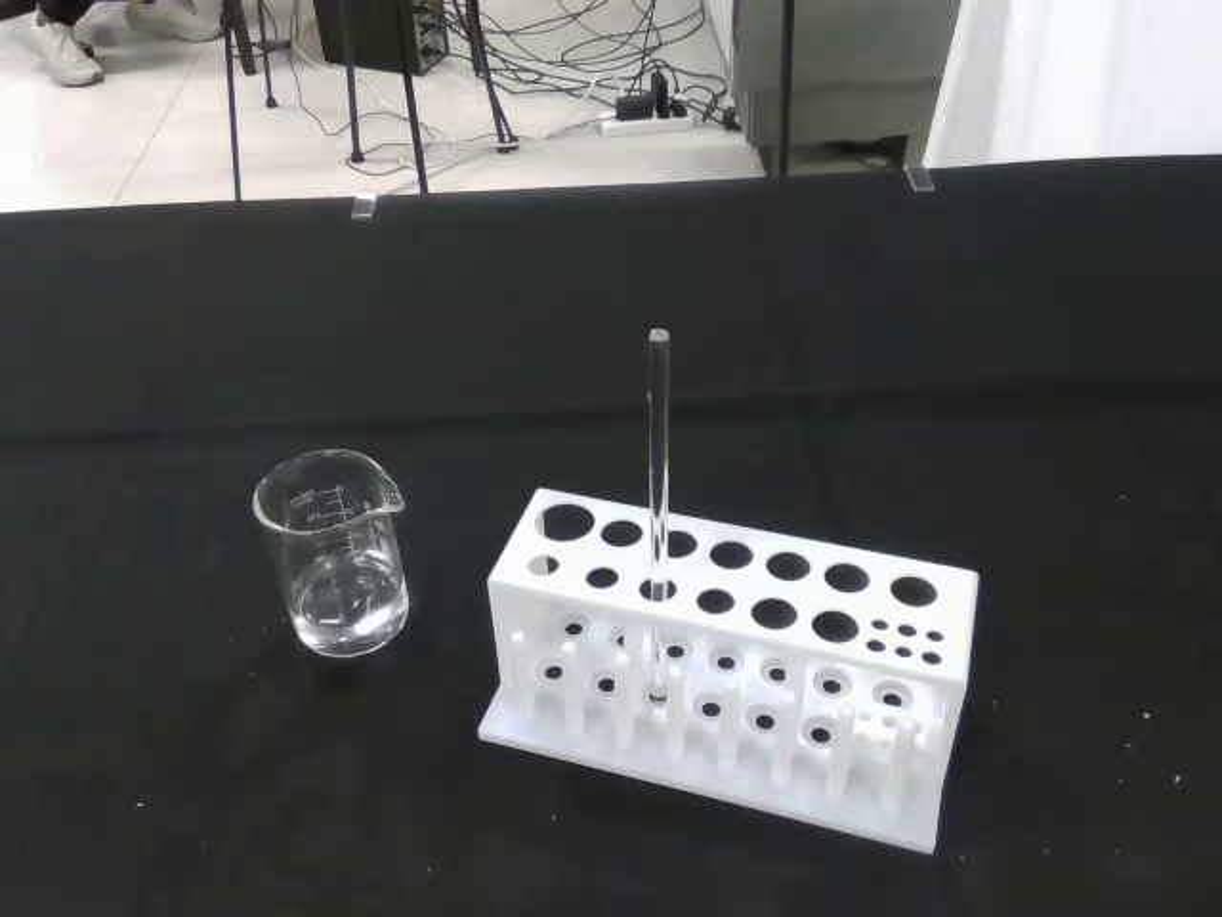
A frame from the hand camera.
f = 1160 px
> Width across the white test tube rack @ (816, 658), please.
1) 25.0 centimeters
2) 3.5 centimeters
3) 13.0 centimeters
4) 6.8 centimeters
3
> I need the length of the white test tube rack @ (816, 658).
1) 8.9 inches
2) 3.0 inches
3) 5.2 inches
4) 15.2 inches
1
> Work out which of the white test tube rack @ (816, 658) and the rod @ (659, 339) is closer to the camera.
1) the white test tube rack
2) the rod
2
